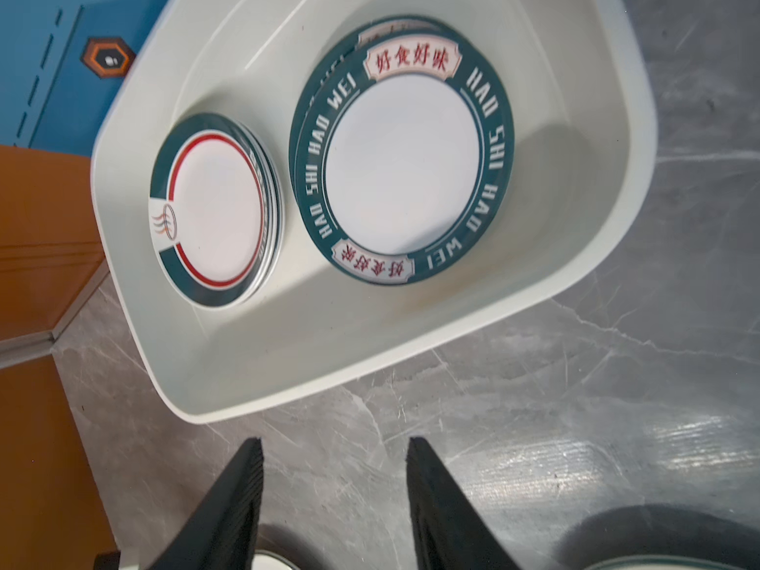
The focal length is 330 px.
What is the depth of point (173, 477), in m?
0.54
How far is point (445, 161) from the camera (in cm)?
24.9
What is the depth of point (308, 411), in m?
0.38
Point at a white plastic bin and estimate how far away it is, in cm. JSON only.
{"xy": [238, 41], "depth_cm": 33.0}
